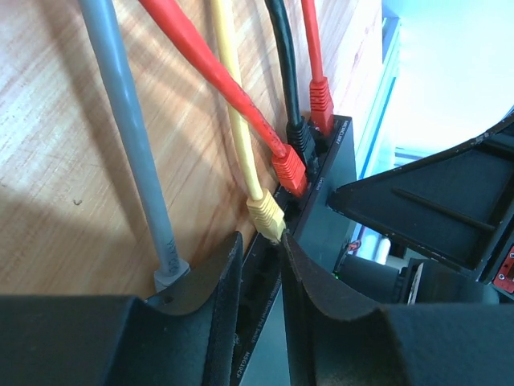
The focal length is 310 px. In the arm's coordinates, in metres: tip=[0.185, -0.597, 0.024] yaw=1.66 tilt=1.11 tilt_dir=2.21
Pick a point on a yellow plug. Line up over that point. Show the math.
Yellow plug: pixel (267, 215)
Spot straight below the gripper: (260, 238)
Offset right in the image: about -0.002 m
Offset up in the image: about 0.014 m
Image right, in the arm's axes = (cos(yaw), sin(yaw)) = (cos(1.66), sin(1.66)) = (-0.089, 0.996)
Image up, in the arm's axes = (-sin(yaw), cos(yaw)) = (-0.996, -0.089)
Move = offset right * image right + offset up * image up = -0.002 * (-0.089, 0.996) + 0.014 * (-0.996, -0.089) = (-0.014, -0.003) m
Target = tip + move = (0.185, -0.597) + (-0.014, -0.003) = (0.171, -0.600) m
Distance to move = sqrt((-0.014)^2 + (-0.003)^2) = 0.014 m
Already lined up (within 0.02 m)? 0.014 < 0.02, so yes
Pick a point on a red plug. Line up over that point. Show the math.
Red plug: pixel (290, 168)
Spot straight below the gripper: (260, 238)
Offset right in the image: about 0.018 m
Offset up in the image: about 0.031 m
Image right, in the arm's axes = (cos(yaw), sin(yaw)) = (cos(1.66), sin(1.66)) = (-0.089, 0.996)
Image up, in the arm's axes = (-sin(yaw), cos(yaw)) = (-0.996, -0.089)
Move = offset right * image right + offset up * image up = 0.018 * (-0.089, 0.996) + 0.031 * (-0.996, -0.089) = (-0.032, 0.015) m
Target = tip + move = (0.185, -0.597) + (-0.032, 0.015) = (0.153, -0.582) m
Distance to move = sqrt((-0.032)^2 + 0.015^2) = 0.035 m
Already lined up (within 0.02 m)? 0.035 >= 0.02, so no
